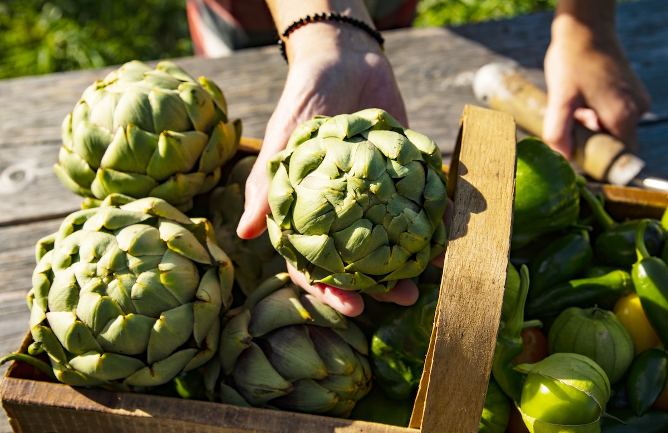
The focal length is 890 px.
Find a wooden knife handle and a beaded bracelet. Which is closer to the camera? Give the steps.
Wooden knife handle: pixel (531, 119), depth ≈ 62.2 cm
Beaded bracelet: pixel (328, 17), depth ≈ 55.1 cm
Depths: 55.1 < 62.2
Closer: beaded bracelet
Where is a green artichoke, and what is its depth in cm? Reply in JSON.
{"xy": [127, 295], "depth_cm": 42.5}
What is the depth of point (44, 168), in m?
0.612
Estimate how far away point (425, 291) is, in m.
0.467
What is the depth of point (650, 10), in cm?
75.2
